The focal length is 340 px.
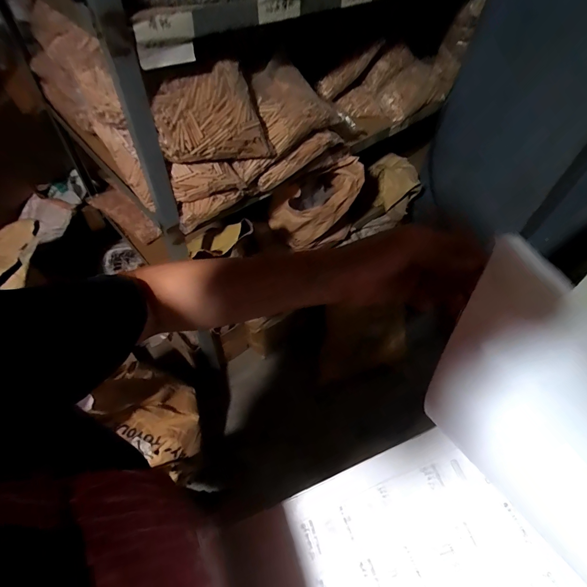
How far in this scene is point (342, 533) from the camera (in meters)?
0.312

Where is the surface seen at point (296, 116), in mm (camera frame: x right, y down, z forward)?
(6, -397, 773)

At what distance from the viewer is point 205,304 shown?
361 mm

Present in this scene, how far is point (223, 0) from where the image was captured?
23.90 inches

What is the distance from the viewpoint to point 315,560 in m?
0.314

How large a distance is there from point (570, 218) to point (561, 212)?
4.6 cm

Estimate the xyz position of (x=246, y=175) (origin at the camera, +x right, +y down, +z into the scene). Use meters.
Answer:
(-0.110, -0.276, 0.807)

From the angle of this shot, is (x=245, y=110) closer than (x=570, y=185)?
Yes

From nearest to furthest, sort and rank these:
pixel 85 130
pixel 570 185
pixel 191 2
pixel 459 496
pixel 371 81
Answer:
1. pixel 459 496
2. pixel 191 2
3. pixel 85 130
4. pixel 371 81
5. pixel 570 185

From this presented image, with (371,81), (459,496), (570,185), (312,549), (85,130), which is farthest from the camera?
(570,185)

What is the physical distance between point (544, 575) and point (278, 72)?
93.6 cm

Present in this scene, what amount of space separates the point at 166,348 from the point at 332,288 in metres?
1.294

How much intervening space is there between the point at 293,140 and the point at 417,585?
0.796 metres

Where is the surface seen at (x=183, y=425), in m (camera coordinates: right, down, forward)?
(-0.331, 0.396, 1.032)

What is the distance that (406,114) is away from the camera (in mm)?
1189

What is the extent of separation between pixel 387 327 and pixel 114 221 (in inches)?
47.34

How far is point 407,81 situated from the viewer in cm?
116.7

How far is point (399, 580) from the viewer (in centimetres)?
27.7

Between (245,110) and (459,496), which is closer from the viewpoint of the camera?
(459,496)

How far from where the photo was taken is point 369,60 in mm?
1066

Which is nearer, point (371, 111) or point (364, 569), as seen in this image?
point (364, 569)

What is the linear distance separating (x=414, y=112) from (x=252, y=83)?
712mm

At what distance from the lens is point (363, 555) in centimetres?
29.6
